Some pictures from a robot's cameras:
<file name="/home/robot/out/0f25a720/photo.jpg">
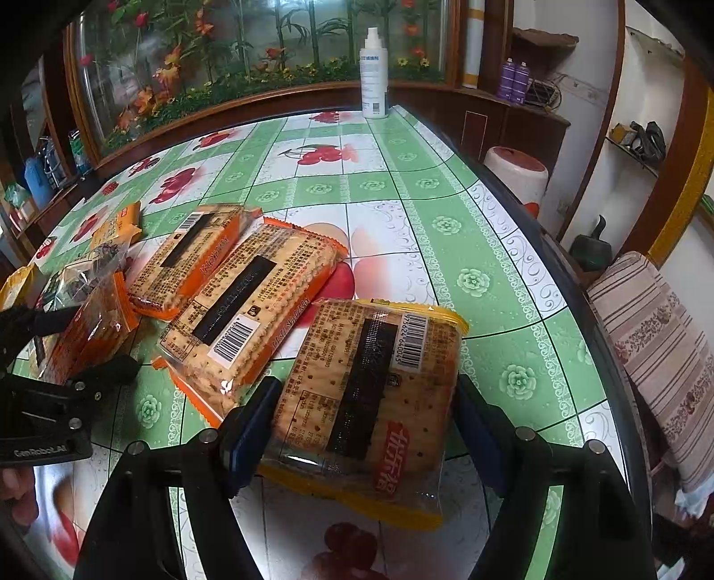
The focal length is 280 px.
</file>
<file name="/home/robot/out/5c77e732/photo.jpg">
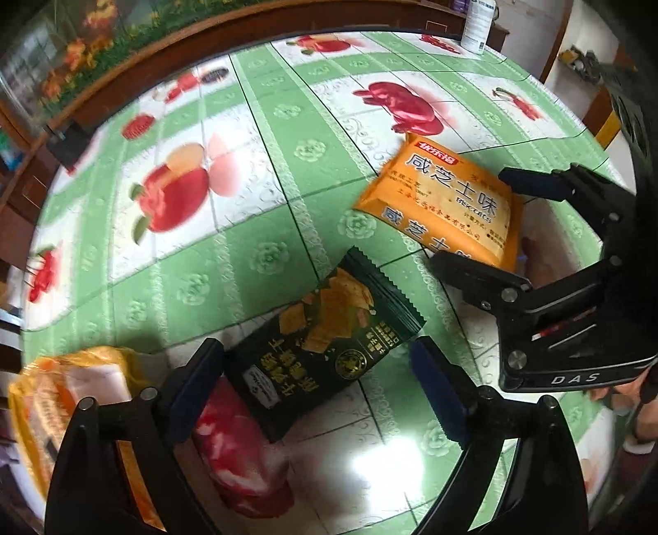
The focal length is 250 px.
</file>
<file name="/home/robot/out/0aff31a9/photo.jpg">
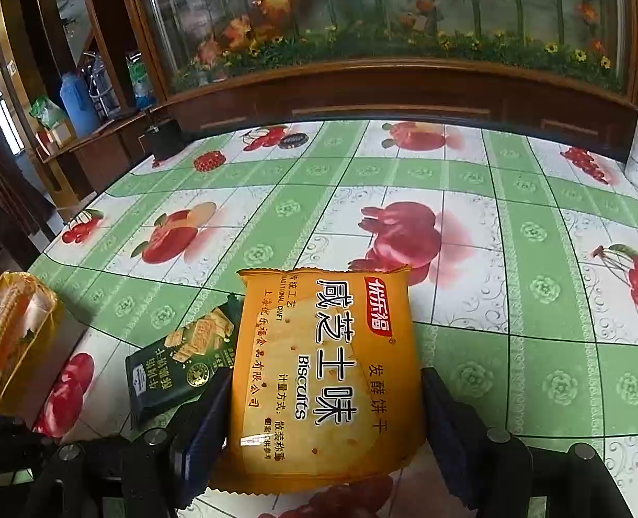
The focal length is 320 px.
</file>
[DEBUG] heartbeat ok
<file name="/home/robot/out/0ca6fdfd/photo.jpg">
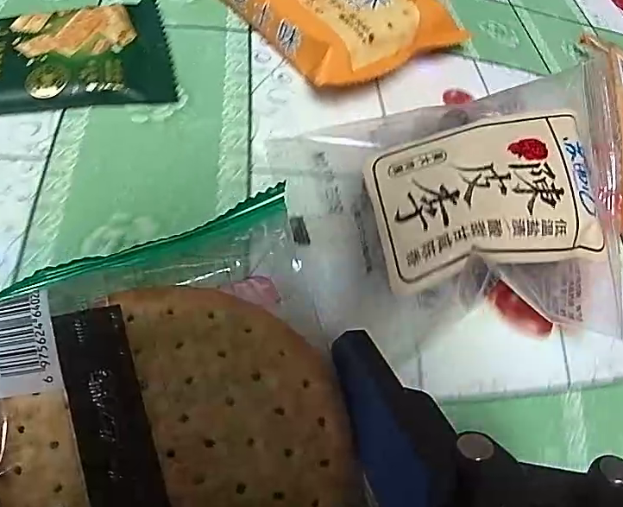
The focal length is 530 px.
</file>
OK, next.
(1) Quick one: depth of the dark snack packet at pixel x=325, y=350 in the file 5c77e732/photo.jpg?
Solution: 10.6 centimetres
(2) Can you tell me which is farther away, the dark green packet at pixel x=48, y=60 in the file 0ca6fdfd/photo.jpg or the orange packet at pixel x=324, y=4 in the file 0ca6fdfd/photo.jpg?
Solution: the orange packet
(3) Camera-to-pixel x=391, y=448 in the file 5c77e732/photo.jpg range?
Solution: 9.5 centimetres
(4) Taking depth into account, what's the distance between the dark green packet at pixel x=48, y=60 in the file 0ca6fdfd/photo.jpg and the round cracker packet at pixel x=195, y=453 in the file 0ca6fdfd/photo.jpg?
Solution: 12.8 centimetres
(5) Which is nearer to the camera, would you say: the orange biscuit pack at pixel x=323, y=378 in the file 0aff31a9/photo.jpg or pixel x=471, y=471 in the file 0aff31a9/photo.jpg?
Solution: pixel x=471, y=471 in the file 0aff31a9/photo.jpg
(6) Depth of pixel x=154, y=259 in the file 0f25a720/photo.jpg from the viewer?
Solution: 15.2 centimetres
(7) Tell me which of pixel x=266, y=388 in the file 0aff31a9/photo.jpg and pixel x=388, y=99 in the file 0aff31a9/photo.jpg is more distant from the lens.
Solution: pixel x=388, y=99 in the file 0aff31a9/photo.jpg
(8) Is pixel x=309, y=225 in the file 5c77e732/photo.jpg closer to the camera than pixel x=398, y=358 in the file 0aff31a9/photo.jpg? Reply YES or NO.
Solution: NO
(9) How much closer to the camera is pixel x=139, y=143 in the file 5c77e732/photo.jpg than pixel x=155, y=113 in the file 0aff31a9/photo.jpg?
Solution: 92.3 centimetres
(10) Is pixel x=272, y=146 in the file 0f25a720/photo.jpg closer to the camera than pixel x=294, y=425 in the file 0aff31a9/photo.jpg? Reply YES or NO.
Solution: NO
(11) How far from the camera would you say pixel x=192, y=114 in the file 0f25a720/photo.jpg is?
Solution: 77.3 centimetres
